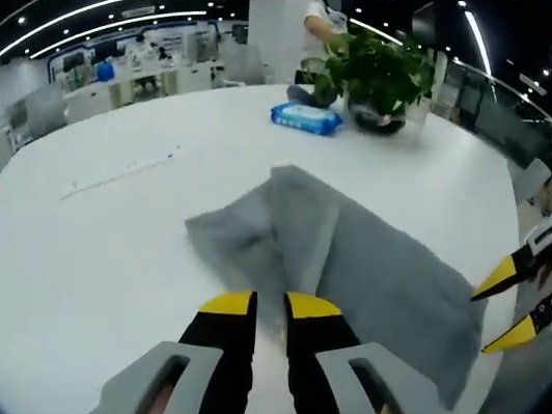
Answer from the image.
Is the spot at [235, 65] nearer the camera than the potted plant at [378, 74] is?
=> No
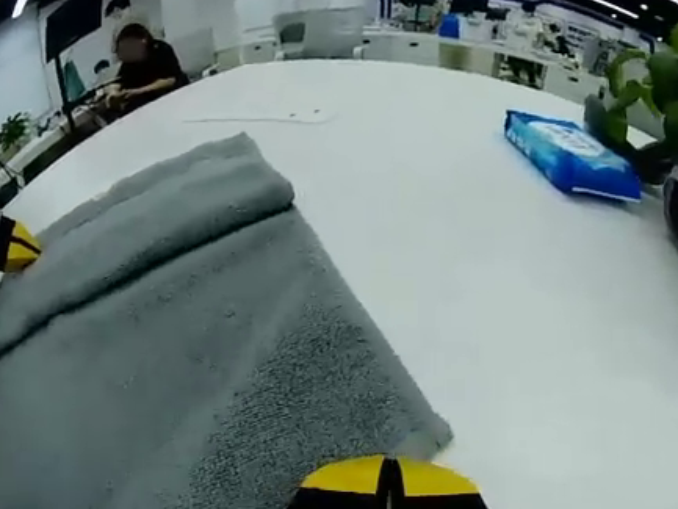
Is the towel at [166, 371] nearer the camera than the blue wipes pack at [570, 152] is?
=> Yes
